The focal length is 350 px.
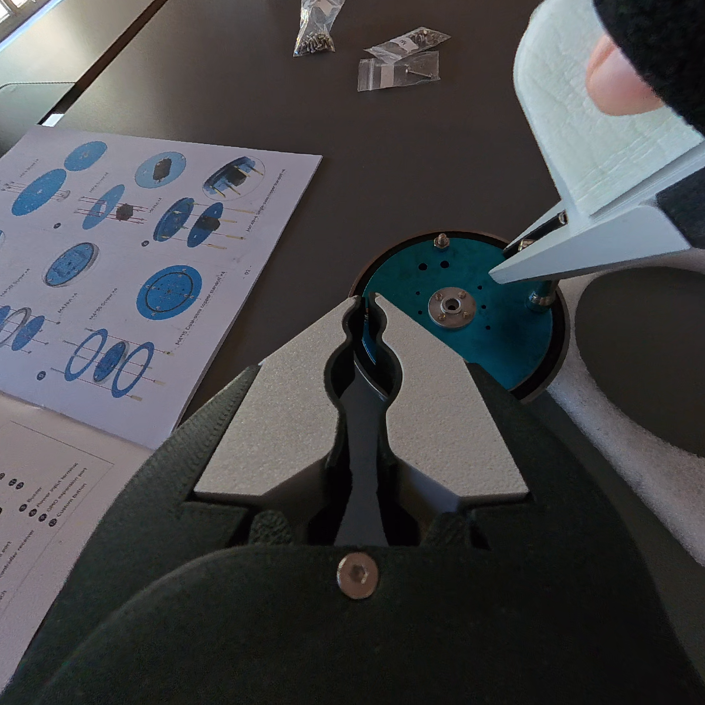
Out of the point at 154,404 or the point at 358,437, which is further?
the point at 154,404

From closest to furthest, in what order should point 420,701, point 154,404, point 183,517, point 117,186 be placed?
point 420,701 → point 183,517 → point 154,404 → point 117,186

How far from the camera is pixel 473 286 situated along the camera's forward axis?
5.94 inches

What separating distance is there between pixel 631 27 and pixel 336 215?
18.1 centimetres

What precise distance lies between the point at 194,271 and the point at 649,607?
0.23m

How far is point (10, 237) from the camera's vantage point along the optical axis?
259 millimetres

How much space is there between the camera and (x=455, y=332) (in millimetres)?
144

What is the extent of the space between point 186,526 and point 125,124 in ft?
1.21

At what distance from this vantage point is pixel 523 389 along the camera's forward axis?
13.3 cm

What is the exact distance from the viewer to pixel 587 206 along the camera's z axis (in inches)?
3.16

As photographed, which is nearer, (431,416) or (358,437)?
(431,416)

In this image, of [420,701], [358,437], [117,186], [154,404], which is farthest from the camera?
[117,186]

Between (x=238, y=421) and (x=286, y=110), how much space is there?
0.931 feet

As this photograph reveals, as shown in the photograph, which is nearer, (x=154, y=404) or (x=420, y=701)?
(x=420, y=701)

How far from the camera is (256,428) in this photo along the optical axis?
8.0 cm

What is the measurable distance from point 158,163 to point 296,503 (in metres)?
0.30

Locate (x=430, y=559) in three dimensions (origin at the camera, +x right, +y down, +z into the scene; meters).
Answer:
(0.012, 0.030, 0.053)

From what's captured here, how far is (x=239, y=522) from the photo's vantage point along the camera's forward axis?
0.209ft

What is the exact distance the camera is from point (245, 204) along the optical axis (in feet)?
0.77

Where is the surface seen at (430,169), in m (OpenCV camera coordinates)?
(0.051, -0.120, 0.220)

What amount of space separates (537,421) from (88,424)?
0.671 ft

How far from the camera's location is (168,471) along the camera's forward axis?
72 millimetres

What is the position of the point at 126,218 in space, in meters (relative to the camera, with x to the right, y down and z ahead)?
(-0.157, -0.095, 0.248)
